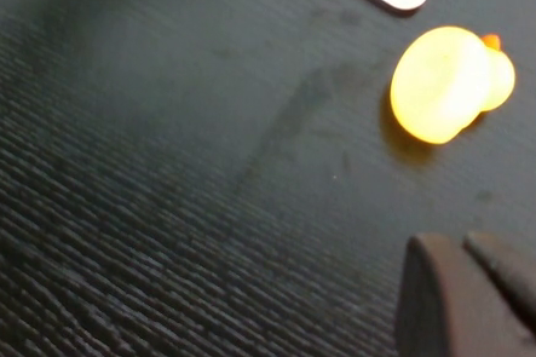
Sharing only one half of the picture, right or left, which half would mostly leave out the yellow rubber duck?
left
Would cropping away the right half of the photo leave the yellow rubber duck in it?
no
